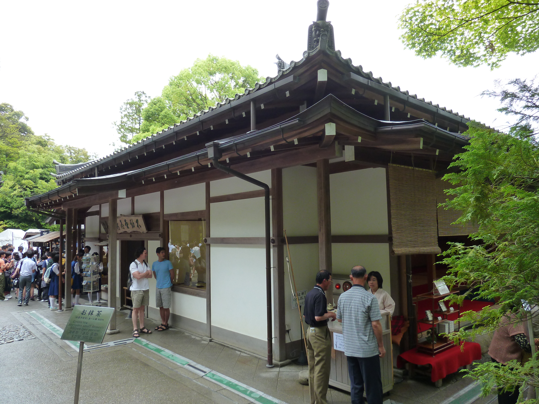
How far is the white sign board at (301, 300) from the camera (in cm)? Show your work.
Opposite edges: (306, 290), (291, 307)
Actual span ≈ 37.2 cm
Span in pixels = √((306 − 291)² + (307 − 290)²) = 23 px
Focal length ≈ 340 px
Depth = focal length × actual span ÷ span in pixels = 340 × 37.2 ÷ 23 = 549.9 cm
